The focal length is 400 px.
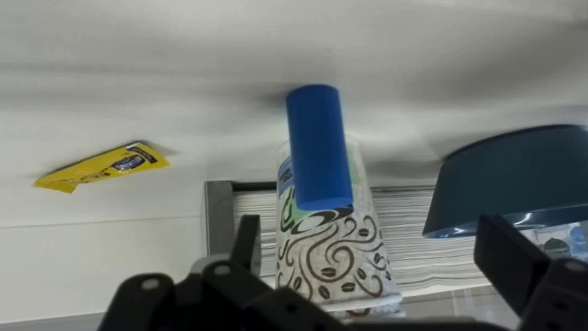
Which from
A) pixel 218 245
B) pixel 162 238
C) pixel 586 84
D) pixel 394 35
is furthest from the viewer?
pixel 162 238

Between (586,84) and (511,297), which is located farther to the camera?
(586,84)

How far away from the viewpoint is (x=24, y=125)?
218 millimetres

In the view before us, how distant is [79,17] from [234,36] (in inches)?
2.13

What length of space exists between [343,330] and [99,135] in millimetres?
207

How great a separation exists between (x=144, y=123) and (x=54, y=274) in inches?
11.98

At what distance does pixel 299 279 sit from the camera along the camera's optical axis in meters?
0.242

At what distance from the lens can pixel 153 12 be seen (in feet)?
0.468

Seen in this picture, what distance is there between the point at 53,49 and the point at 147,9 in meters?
0.046

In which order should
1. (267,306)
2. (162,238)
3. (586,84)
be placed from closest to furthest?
(267,306), (586,84), (162,238)

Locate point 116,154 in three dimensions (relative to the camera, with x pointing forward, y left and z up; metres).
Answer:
(0.258, 0.113, 0.007)

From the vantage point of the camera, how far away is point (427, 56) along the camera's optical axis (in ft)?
0.629

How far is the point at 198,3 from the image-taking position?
5.54 inches

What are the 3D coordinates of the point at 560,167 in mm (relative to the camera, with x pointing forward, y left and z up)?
(275, -182, -2)

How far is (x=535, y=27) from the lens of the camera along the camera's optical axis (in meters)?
0.176

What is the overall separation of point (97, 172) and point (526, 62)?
0.267 metres

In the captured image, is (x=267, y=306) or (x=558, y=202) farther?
(x=558, y=202)

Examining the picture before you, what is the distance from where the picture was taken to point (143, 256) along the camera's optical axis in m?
0.463

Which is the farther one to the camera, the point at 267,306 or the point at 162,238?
the point at 162,238

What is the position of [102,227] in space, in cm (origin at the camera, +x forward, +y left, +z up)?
(46.1, 21.9, -7.1)

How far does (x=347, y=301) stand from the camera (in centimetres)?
22.7

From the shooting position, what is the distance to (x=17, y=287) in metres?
0.424
